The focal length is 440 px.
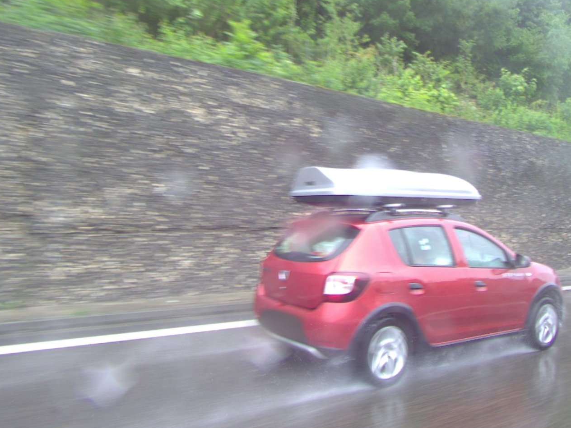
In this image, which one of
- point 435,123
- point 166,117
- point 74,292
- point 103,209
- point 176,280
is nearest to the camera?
point 176,280

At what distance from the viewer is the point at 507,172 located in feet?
43.0

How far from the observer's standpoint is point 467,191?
11.9 meters

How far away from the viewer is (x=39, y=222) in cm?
630

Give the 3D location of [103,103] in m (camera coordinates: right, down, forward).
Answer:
(-2.95, -1.71, 7.13)

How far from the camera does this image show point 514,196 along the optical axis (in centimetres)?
1292

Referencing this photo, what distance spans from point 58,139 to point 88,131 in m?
0.45

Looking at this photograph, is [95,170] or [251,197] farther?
[95,170]

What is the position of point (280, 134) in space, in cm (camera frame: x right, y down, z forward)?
(-11, -154, 899)

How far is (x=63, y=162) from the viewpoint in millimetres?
6618

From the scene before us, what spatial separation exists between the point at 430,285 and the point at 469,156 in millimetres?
9058

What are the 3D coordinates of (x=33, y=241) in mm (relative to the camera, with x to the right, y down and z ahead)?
(-3549, 380, 6163)

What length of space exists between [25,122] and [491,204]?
11.1m

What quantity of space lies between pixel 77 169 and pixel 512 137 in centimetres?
1238

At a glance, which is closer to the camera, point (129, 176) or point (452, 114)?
point (129, 176)

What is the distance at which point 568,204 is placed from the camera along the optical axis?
14684 millimetres

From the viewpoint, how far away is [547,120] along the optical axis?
18.3 metres

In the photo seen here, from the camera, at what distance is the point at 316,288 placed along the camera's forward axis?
11.7ft

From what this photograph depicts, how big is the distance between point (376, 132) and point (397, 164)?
2.98ft

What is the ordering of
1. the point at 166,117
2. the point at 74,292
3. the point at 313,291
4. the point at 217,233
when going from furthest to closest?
the point at 166,117, the point at 74,292, the point at 313,291, the point at 217,233

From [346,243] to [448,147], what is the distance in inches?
361

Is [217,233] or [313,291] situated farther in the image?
[313,291]

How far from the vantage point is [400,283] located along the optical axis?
160 inches
